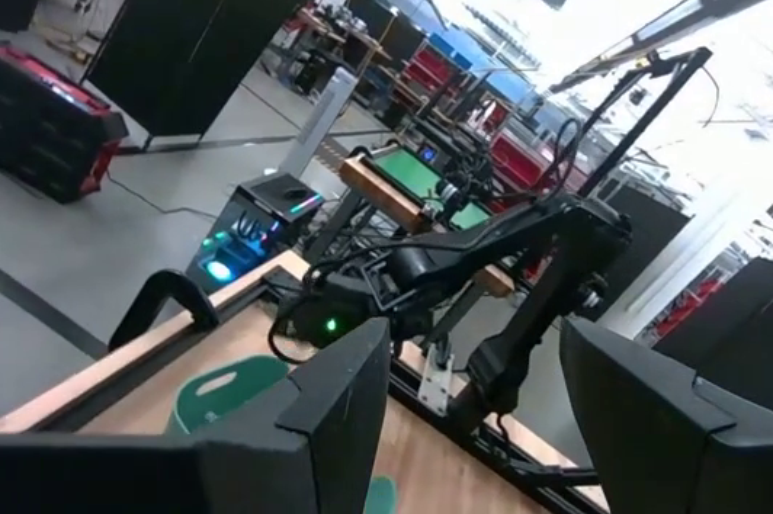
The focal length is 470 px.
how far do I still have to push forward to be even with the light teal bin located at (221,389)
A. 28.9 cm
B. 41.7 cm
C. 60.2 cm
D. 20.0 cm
A
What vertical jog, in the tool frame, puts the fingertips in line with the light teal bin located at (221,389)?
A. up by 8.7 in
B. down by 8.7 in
B
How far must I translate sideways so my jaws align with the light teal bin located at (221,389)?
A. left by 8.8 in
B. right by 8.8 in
A
